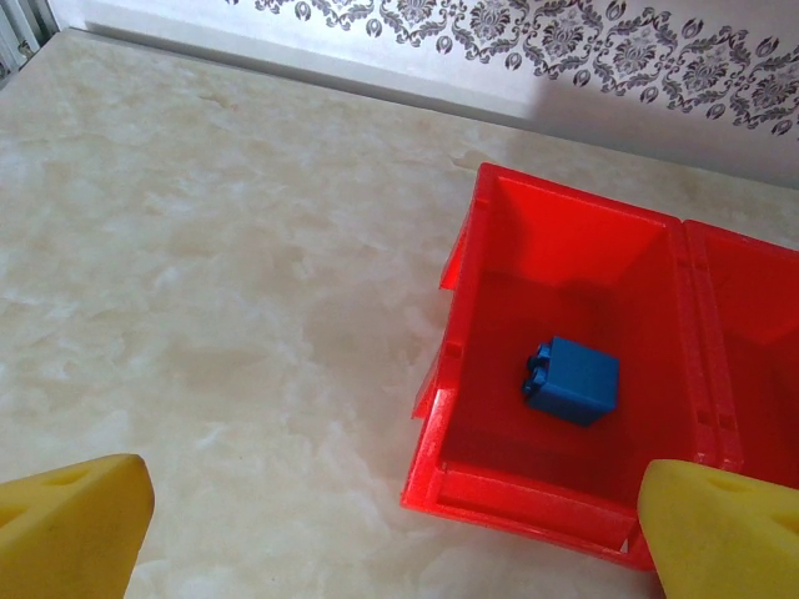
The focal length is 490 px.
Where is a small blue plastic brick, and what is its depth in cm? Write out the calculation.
Position in the image: (572, 381)
Edges: (559, 417), (585, 346)
Apparent size = √((585 - 559)² + (417 - 346)²) = 76 px
Physical size ≈ 4.3 cm
Distance from the camera = focal length × physical size / apparent size = 490 × 4.3 / 76 = 27.7 cm
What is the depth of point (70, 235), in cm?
30.4
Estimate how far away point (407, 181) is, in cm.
37.4
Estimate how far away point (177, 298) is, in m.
0.292
